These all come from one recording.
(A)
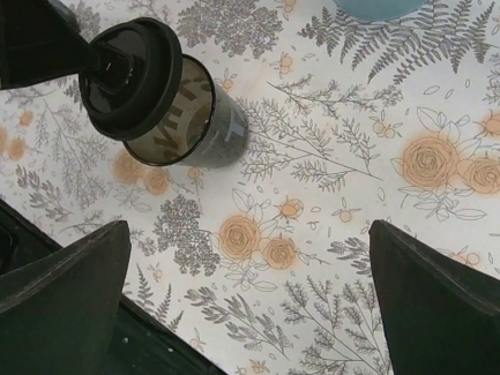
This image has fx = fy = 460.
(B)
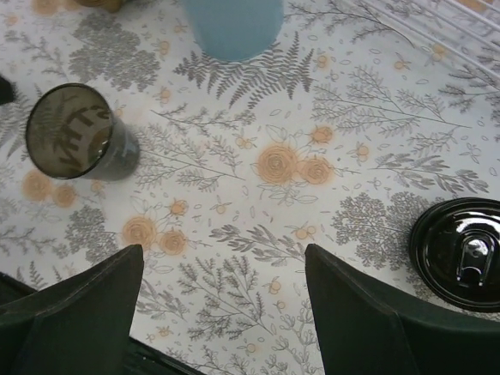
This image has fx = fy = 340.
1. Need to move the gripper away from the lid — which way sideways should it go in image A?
right
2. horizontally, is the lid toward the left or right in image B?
right
